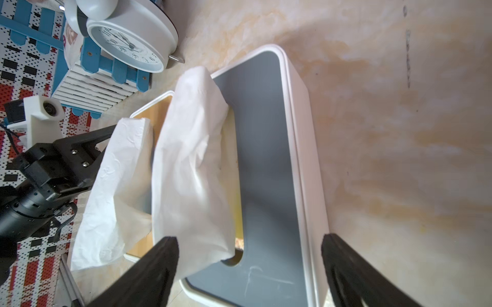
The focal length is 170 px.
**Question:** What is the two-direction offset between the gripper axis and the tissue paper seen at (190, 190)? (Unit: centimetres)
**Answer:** It's 3.5 cm left and 2.1 cm up in the gripper's frame.

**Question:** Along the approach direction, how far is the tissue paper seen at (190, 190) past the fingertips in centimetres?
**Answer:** Roughly 2.1 cm ahead of the tips.

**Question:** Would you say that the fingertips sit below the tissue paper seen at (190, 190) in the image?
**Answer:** Yes.

